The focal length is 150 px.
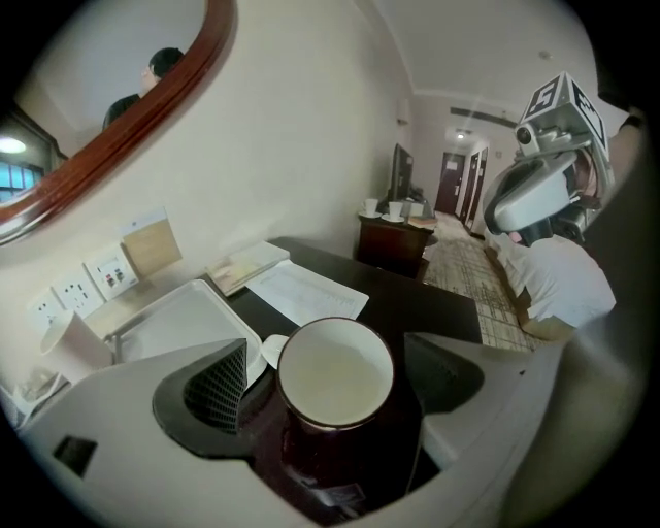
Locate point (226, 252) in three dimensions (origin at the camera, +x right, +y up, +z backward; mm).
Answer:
(-263, 24, -367)

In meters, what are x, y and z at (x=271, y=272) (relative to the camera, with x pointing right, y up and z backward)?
(-0.118, -0.025, -0.324)

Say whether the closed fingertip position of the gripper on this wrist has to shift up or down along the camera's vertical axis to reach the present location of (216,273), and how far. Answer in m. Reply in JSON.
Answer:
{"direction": "up", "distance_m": 0.026}

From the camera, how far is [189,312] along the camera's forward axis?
202mm

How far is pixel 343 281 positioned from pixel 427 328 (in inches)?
6.76

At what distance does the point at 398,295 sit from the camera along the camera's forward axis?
0.271 metres

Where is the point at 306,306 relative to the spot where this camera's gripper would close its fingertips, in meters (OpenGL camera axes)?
(-0.040, -0.022, -0.138)

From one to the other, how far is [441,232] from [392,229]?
267.0cm

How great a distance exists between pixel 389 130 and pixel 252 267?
65.57 inches

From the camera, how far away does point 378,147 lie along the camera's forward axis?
1025 mm

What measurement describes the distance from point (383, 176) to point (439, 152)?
2.553 m

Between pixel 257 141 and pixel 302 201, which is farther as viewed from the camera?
pixel 302 201

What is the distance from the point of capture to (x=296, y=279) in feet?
1.011

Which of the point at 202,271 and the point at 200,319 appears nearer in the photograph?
the point at 200,319

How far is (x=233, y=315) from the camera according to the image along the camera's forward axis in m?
0.194

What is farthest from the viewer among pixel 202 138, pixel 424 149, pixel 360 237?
pixel 424 149

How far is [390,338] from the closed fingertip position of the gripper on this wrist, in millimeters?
132

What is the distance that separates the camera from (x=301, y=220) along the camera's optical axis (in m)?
0.578

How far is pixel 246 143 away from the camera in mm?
318

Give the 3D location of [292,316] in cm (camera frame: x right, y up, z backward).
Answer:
(-5.3, -8.6, -23.2)

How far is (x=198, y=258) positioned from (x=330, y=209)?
575 millimetres

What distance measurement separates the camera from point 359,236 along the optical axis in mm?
1115

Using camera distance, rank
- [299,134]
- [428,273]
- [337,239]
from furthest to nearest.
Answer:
[428,273] > [337,239] > [299,134]

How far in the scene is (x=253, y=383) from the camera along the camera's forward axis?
14.3 cm

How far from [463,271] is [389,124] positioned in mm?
1874

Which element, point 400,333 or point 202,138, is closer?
point 400,333

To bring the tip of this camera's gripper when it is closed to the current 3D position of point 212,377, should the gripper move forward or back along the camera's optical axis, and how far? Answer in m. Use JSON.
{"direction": "back", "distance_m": 0.049}
